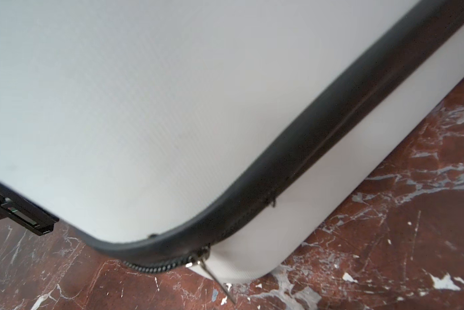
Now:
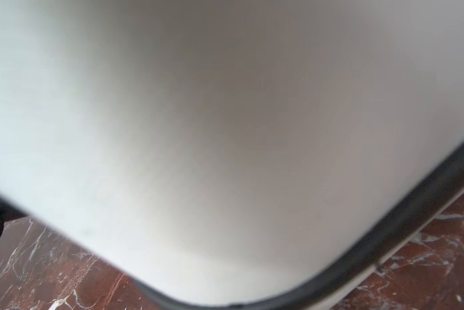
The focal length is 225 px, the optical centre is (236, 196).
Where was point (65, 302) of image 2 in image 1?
[49, 296]
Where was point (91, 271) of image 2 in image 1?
[73, 266]
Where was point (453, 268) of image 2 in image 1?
[386, 218]
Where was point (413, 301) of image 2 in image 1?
[354, 249]
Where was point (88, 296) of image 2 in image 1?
[72, 288]
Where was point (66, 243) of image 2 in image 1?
[48, 244]
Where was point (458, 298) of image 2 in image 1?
[389, 241]
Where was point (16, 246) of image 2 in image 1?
out of view
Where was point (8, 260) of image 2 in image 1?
out of view
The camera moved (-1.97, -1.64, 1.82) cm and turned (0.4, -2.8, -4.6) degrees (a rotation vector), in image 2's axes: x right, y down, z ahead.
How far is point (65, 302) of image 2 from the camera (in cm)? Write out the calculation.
In image 1: (49, 296)
Lens distortion: small, but non-square pixels can throw off triangulation
Depth by eye ≈ 23.8 cm
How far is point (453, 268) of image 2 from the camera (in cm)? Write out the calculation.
In image 1: (386, 218)
Lens distortion: small, but non-square pixels can throw off triangulation
Depth by eye ≈ 13.7 cm
